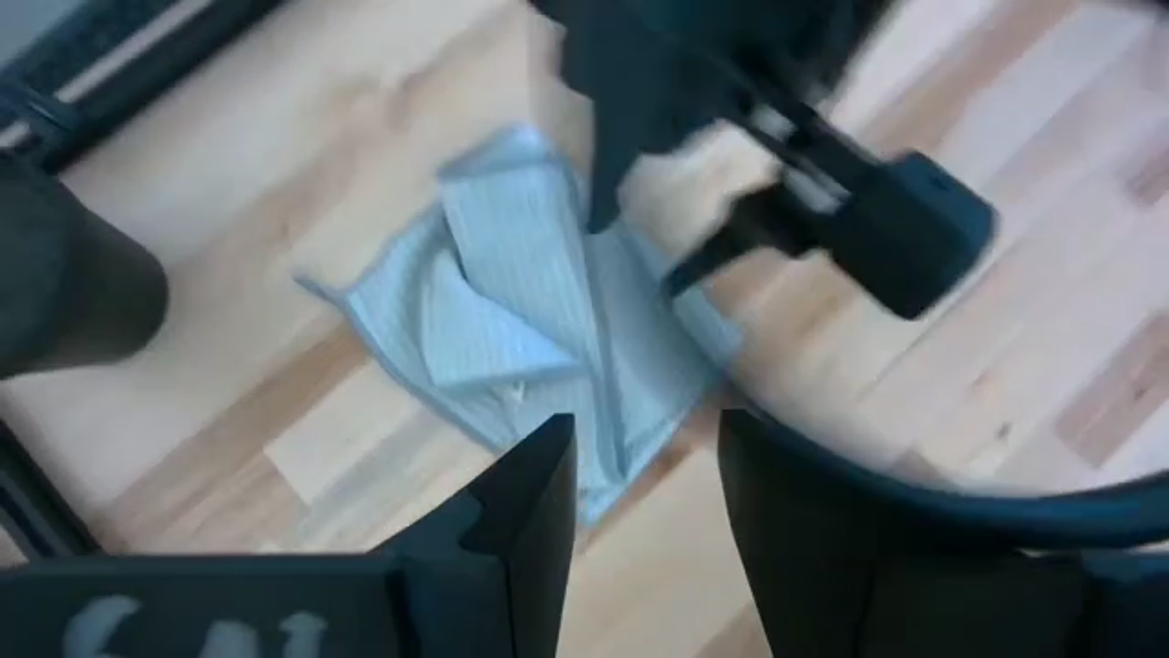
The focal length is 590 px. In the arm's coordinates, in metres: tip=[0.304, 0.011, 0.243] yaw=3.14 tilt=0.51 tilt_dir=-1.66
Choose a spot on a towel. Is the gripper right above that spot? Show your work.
Towel: pixel (530, 329)
Where the gripper would land: (589, 431)
Offset right in the image ≈ -0.036 m
Offset up in the image ≈ 0.062 m
Image right, in the arm's axes = (cos(yaw), sin(yaw)) = (cos(3.14), sin(3.14)) = (-1.000, 0.002)
Image up, in the arm's axes = (-sin(yaw), cos(yaw)) = (-0.002, -1.000)
Move = offset right * image right + offset up * image up = -0.036 * (-1.000, 0.002) + 0.062 * (-0.002, -1.000) = (0.036, -0.062) m
Target = tip + move = (0.304, 0.011) + (0.036, -0.062) = (0.340, -0.051) m
Length of the move = sqrt(0.036^2 + (-0.062)^2) = 0.072 m
Lined up (within 0.02 m)? 0.072 >= 0.02, so no
